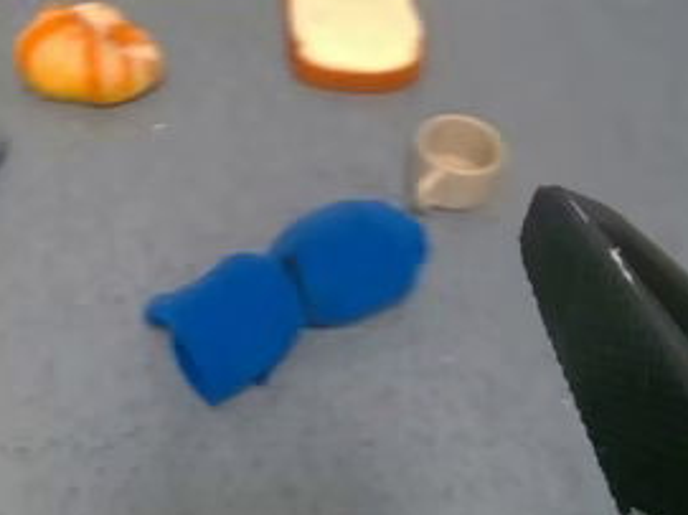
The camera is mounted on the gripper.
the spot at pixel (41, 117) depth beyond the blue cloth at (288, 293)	124 millimetres
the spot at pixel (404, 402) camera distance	471 millimetres
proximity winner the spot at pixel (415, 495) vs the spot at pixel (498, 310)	The spot at pixel (415, 495)
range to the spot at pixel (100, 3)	663 millimetres
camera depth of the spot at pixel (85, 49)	558 millimetres
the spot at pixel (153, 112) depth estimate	586 millimetres
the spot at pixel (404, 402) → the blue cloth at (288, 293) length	91 millimetres
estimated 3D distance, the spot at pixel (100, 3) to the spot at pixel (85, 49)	125 millimetres
